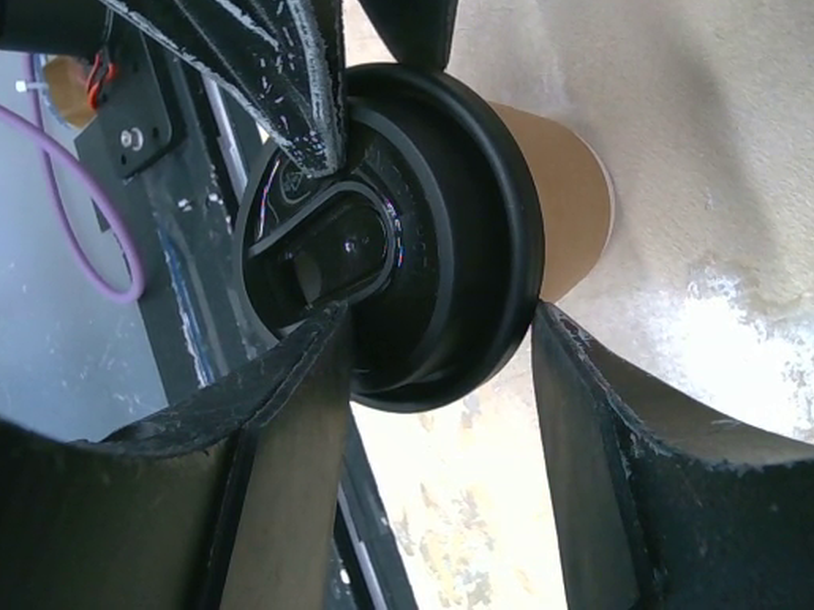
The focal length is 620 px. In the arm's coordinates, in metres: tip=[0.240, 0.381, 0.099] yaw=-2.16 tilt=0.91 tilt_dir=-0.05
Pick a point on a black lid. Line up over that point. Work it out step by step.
Black lid: pixel (422, 234)
Going straight down, the gripper lands at: (444, 315)
Gap right in the image ≈ 0.003 m
Gap up in the image ≈ 0.021 m
Image right, in the arm's axes = (cos(yaw), sin(yaw)) = (cos(-2.16), sin(-2.16)) = (-0.556, -0.831)
Image up, in the arm's axes = (-sin(yaw), cos(yaw)) = (0.831, -0.556)
Move = gap right · image right + gap up · image up = 0.003 · (-0.556, -0.831) + 0.021 · (0.831, -0.556) = (0.016, -0.014) m
New position = tip + move = (0.240, 0.381) + (0.016, -0.014) = (0.256, 0.367) m
Length of the move = √(0.016² + (-0.014)²) = 0.021 m
Lined up to begin with (within 0.02 m)? 0.021 ≥ 0.02, so no
